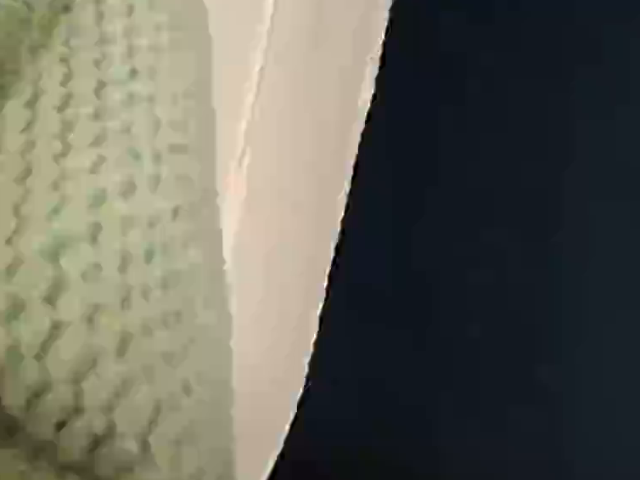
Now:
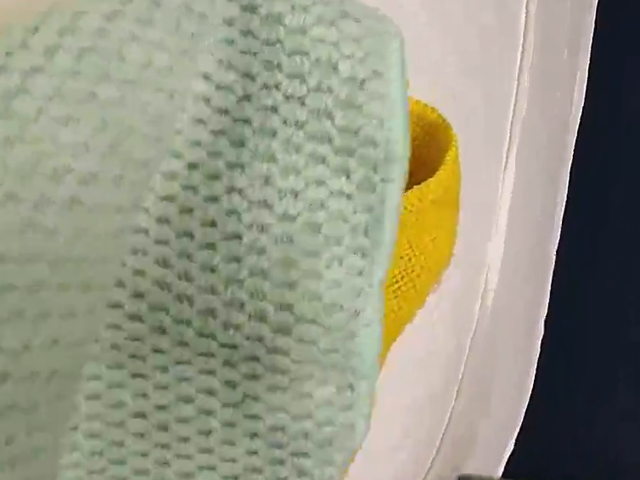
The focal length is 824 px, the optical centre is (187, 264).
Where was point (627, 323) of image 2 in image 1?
[447, 315]
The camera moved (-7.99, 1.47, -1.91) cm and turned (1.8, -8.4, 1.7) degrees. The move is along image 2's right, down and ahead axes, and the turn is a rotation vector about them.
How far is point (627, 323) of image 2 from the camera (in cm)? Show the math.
Same point in image 1: (447, 315)
Lens distortion: too large to triangulate
Depth ~ 121.9 cm
